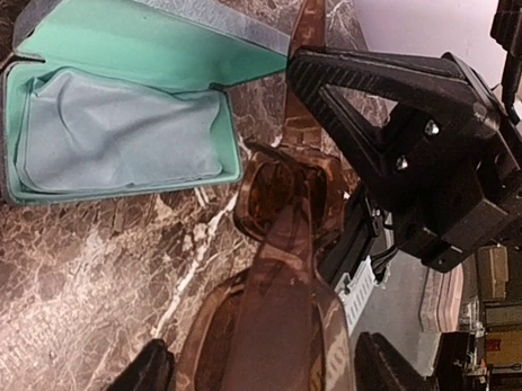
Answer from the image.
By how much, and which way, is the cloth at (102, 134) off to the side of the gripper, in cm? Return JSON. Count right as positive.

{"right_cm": -8.7}

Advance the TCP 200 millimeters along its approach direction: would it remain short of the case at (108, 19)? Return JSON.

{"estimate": false}

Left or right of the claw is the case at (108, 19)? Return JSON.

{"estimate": "left"}

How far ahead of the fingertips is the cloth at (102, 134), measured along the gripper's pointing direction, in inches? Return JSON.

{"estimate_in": 4.7}

